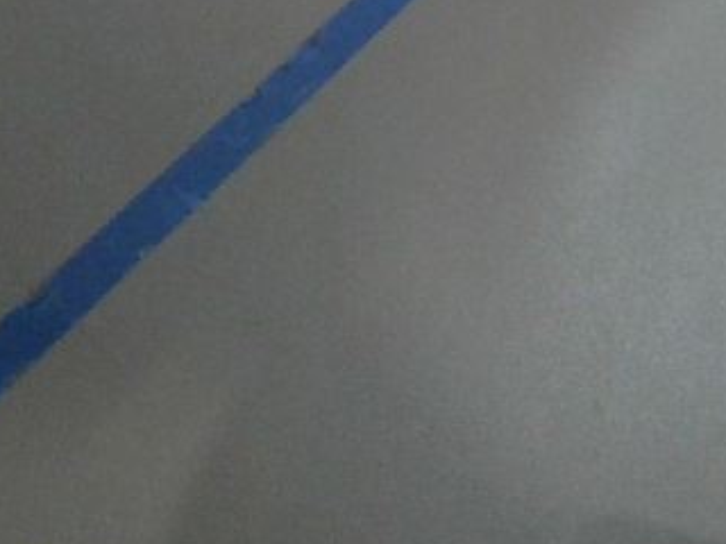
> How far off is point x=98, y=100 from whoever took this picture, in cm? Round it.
22 centimetres.
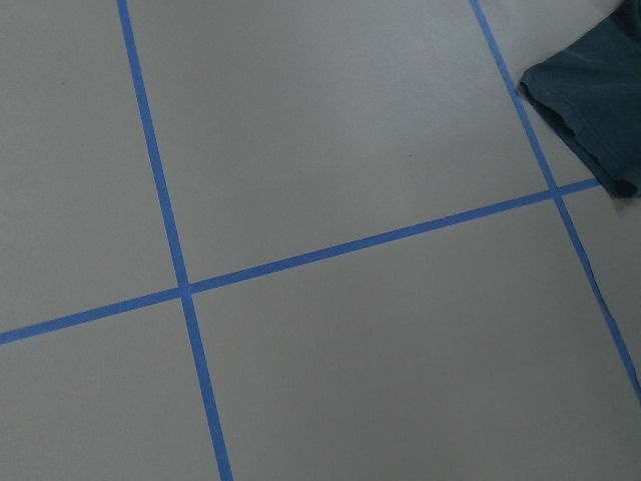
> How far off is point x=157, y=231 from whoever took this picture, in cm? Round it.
45 centimetres.
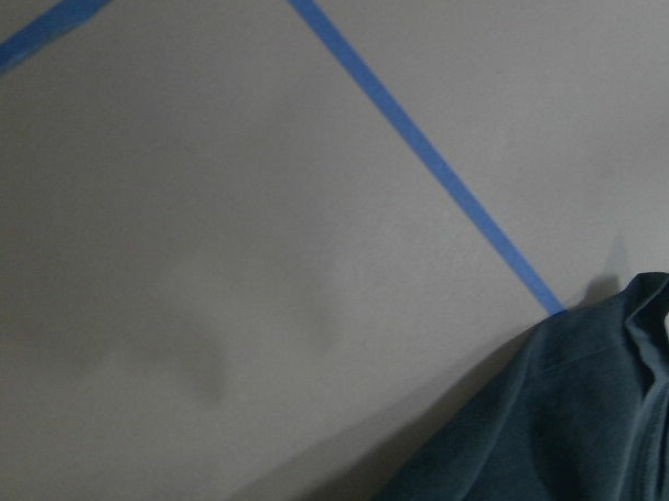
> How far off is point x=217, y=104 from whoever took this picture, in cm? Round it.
19 centimetres.
